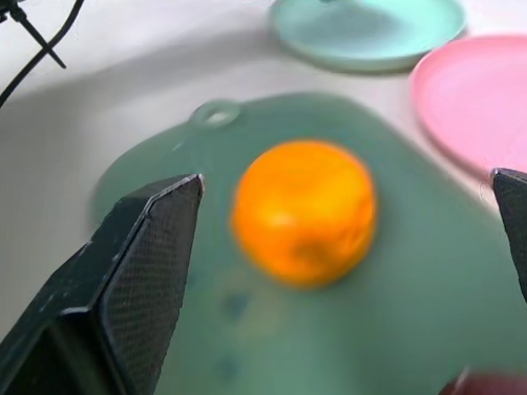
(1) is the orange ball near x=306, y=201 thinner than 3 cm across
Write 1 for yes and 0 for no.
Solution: 0
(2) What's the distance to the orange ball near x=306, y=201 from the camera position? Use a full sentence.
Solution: The scene depth at the orange ball near x=306, y=201 is 18.1 cm.
